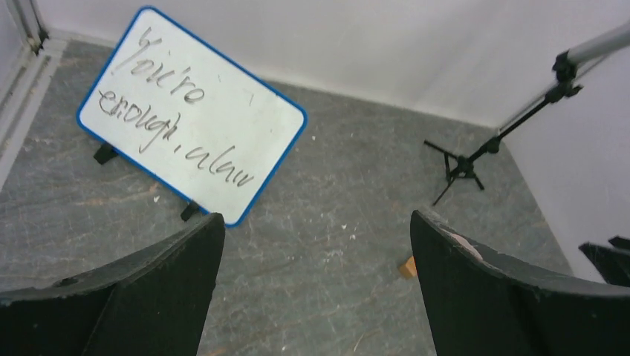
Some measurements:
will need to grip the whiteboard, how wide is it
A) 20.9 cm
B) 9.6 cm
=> A) 20.9 cm
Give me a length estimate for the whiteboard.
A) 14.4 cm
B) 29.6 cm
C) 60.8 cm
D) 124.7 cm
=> B) 29.6 cm
